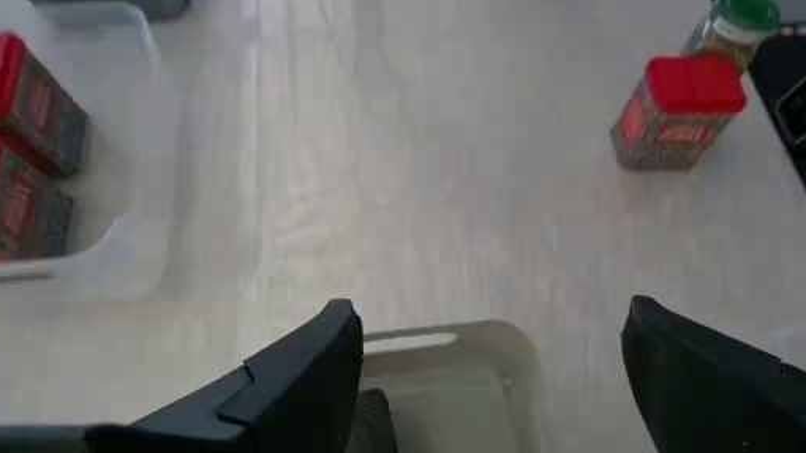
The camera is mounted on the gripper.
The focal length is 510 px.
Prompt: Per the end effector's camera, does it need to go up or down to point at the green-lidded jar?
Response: Up

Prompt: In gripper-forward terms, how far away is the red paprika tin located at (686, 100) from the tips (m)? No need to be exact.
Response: 0.26 metres

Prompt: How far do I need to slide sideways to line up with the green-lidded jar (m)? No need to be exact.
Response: Right: 0.19 metres

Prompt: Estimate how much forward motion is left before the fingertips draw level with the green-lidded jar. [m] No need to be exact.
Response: 0.29 metres

